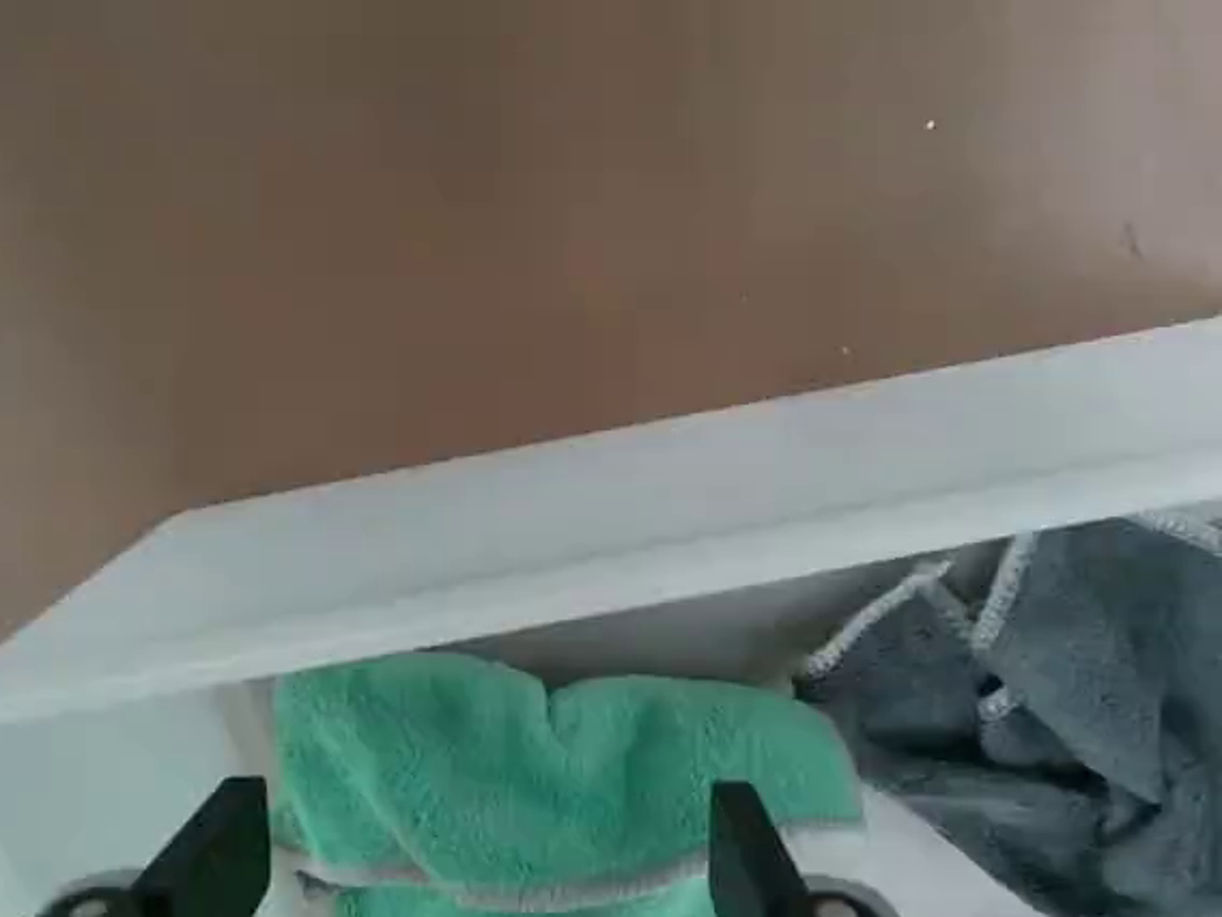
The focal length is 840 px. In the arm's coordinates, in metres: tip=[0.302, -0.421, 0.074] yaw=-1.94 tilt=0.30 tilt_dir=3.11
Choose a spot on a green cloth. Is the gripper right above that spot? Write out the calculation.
Green cloth: at (506, 827)
Going straight down, the gripper lands at: (485, 659)
Gap right in the picture ~ 0.003 m
Gap up in the picture ~ -0.029 m
Picture right, in the arm's axes = (cos(yaw), sin(yaw)) = (cos(-1.94), sin(-1.94)) = (-0.361, -0.933)
Picture up, in the arm's axes = (-sin(yaw), cos(yaw)) = (0.933, -0.361)
Move = gap right * picture right + gap up * picture up = 0.003 * (-0.361, -0.933) + (-0.029) * (0.933, -0.361) = (-0.028, 0.008) m
Target = tip + move = (0.302, -0.421) + (-0.028, 0.008) = (0.274, -0.413) m
Length of the move = sqrt((-0.028)**2 + 0.008**2) = 0.029 m
Lined up (within 0.02 m)? 0.029 >= 0.02, so no
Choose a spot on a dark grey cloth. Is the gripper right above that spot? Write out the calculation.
Dark grey cloth: at (1042, 720)
Going straight down, the gripper lands at: (485, 659)
Gap right in the picture ~ 0.149 m
Gap up in the picture ~ -0.030 m
Picture right, in the arm's axes = (cos(yaw), sin(yaw)) = (cos(-1.94), sin(-1.94)) = (-0.361, -0.933)
Picture up, in the arm's axes = (-sin(yaw), cos(yaw)) = (0.933, -0.361)
Move = gap right * picture right + gap up * picture up = 0.149 * (-0.361, -0.933) + (-0.030) * (0.933, -0.361) = (-0.082, -0.128) m
Target = tip + move = (0.302, -0.421) + (-0.082, -0.128) = (0.220, -0.549) m
Length of the move = sqrt((-0.082)**2 + (-0.128)**2) = 0.152 m
Lined up (within 0.02 m)? 0.152 >= 0.02, so no
